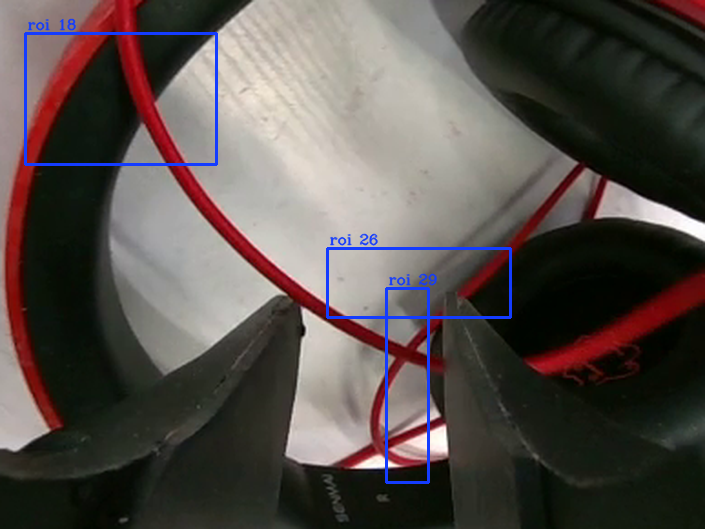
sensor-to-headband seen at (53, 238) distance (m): 0.128
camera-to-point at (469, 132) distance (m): 0.199
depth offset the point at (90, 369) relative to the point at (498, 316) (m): -0.054
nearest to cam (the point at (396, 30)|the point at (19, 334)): point at (19, 334)
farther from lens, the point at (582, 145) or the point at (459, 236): point at (459, 236)
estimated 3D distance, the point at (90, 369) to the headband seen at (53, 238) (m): 0.029
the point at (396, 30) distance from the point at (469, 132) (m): 0.038
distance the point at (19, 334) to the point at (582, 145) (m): 0.129
